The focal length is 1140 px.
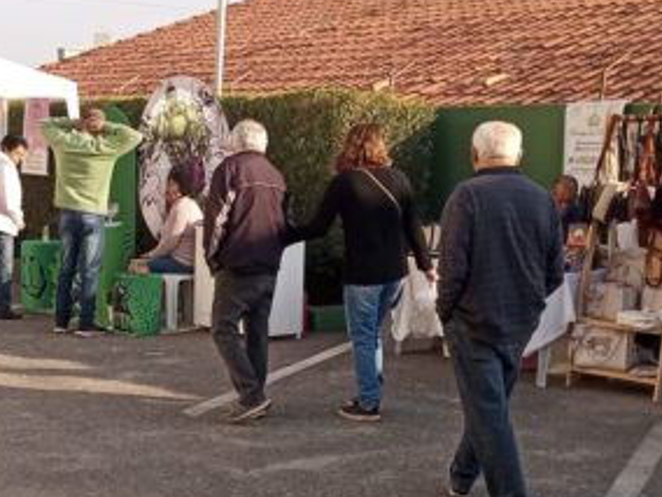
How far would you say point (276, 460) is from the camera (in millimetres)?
6009

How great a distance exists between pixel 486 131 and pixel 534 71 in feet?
27.7

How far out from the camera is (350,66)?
52.5ft

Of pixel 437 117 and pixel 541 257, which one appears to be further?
pixel 437 117

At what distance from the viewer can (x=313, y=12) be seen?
67.3ft

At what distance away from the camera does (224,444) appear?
6.29 meters

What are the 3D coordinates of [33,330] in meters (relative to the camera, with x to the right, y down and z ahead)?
(-2.52, 0.69, 9.66)

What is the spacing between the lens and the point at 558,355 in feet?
29.1

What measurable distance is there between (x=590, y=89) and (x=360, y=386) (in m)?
6.02

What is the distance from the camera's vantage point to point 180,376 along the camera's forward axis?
7970 mm

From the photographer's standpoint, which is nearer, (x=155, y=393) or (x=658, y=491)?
(x=658, y=491)

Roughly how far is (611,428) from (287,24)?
1432 centimetres

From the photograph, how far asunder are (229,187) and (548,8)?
10.6 metres

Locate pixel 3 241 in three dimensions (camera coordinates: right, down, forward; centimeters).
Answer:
(-281, -6, 972)

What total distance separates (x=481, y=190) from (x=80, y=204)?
5.13m

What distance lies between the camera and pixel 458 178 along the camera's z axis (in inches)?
434

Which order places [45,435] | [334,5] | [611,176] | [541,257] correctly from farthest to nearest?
1. [334,5]
2. [611,176]
3. [45,435]
4. [541,257]

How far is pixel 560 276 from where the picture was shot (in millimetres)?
5058

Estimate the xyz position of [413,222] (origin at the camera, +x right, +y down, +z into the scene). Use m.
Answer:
(0.48, -0.15, 6.67)

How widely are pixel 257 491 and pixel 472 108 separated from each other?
6.23m

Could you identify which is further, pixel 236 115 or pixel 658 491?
pixel 236 115

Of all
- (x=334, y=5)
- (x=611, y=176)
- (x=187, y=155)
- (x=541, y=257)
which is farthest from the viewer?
(x=334, y=5)

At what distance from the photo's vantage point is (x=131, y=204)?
1063 centimetres
